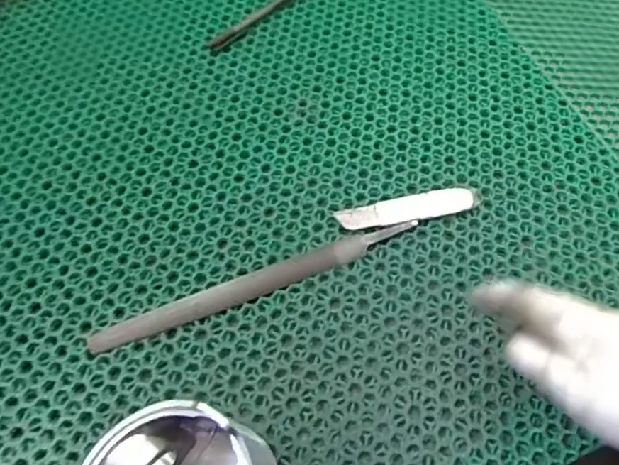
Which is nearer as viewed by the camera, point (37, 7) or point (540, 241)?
point (540, 241)

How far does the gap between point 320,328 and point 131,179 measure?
8.09 inches

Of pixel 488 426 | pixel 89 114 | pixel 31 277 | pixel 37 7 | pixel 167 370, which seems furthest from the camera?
pixel 37 7

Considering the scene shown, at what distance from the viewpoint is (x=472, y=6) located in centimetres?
53.8

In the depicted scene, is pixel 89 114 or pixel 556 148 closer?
pixel 556 148

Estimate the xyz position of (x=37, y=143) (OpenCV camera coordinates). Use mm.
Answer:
(-221, -78, 522)

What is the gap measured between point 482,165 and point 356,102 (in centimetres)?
12.9

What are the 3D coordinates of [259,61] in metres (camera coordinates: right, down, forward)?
(-0.043, -0.162, 0.538)

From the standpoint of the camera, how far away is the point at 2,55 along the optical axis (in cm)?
58.5

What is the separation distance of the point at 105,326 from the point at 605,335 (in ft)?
1.099

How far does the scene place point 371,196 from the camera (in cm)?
45.4

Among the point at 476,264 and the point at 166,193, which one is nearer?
the point at 476,264

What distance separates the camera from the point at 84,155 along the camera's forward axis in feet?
1.671

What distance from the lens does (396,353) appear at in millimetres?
396

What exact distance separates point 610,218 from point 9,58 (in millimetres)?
564

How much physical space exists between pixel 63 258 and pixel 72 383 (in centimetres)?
9.7

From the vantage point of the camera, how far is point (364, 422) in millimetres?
380

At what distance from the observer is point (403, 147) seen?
47.2cm

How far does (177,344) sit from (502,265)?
241 mm

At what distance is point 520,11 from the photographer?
533 millimetres

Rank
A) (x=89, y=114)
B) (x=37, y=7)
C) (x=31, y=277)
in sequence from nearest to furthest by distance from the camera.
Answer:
1. (x=31, y=277)
2. (x=89, y=114)
3. (x=37, y=7)

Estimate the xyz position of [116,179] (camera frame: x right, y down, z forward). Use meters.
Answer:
(-0.151, -0.045, 0.496)

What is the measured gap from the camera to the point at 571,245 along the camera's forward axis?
16.10 inches
